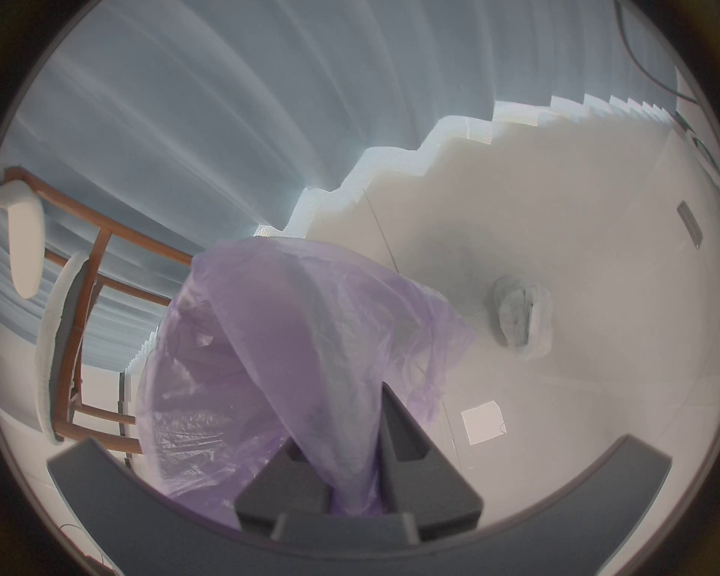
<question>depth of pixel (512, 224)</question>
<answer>26 cm</answer>
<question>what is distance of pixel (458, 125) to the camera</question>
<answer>38 cm</answer>
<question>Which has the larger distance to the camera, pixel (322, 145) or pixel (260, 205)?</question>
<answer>pixel (260, 205)</answer>
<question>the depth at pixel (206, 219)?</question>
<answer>41 cm</answer>
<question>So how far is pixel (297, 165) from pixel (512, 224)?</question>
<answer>45 cm</answer>
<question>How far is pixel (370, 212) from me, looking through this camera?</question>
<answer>40 cm</answer>
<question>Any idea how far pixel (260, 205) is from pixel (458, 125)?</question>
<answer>54 cm</answer>
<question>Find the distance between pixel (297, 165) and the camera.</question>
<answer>38 cm</answer>
